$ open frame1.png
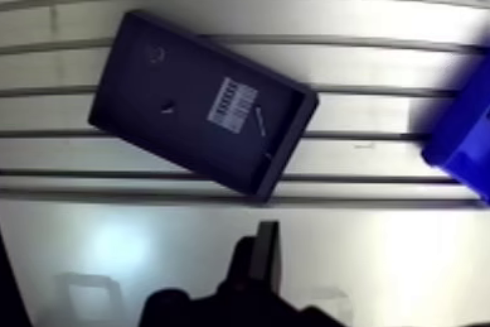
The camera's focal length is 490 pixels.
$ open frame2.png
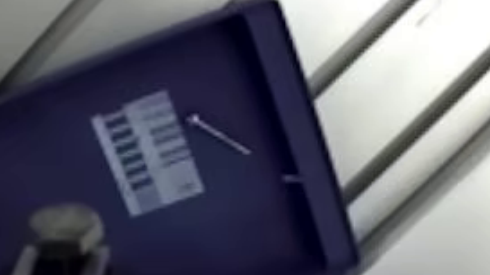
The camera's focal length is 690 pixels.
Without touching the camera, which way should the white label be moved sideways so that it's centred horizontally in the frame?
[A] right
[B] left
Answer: A
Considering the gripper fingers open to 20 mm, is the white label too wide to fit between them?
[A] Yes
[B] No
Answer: A
